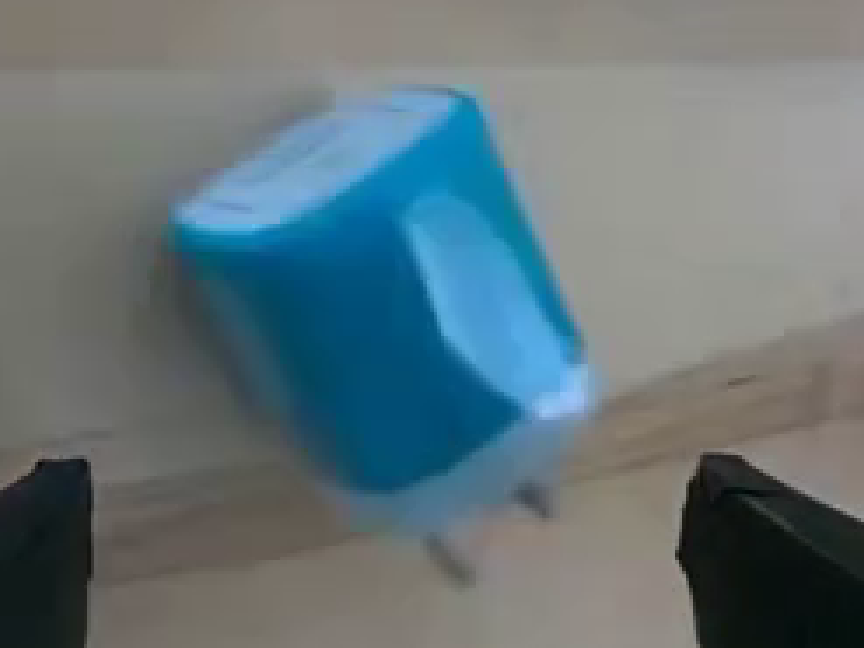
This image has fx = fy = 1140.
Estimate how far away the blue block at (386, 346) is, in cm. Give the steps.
Actual span ≈ 2.8 cm
Endpoints: (280, 418), (539, 245)
Apparent span = √((539 - 280)² + (418 - 245)²) = 311 px
Distance = focal length · actual span / apparent span = 1140 · 2.8 / 311 = 10.3 cm
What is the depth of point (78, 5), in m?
0.108
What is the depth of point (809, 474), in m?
0.167
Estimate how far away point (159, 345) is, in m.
0.118
